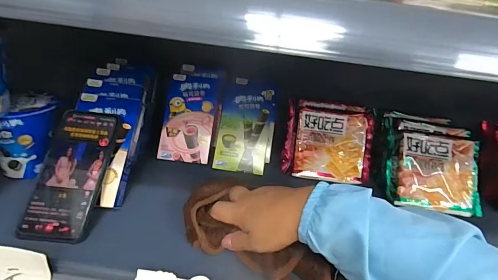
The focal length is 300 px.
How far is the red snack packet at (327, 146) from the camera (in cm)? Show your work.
Opposite edges: (285, 137), (370, 147)
Real span ≈ 15.3 cm
Span in pixels = √((370 - 285)² + (147 - 137)²) = 86 px
Depth = focal length × real span / span in pixels = 300 × 15.3 / 86 = 53.4 cm
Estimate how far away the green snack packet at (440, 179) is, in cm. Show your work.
Opposite edges: (386, 174), (478, 174)
Real span ≈ 14.7 cm
Span in pixels = 478 - 386 = 92 px
Depth = focal length × real span / span in pixels = 300 × 14.7 / 92 = 47.9 cm
